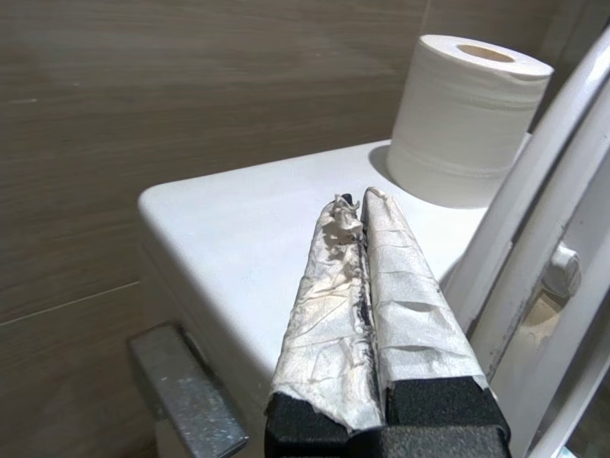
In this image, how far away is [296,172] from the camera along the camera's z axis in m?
0.32

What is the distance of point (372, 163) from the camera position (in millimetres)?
342

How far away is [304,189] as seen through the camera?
0.30m

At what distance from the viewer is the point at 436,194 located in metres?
0.31

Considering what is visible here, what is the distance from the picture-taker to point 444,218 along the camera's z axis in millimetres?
303

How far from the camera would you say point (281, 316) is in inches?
8.53

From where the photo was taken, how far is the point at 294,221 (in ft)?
0.88

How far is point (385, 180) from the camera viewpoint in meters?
0.33
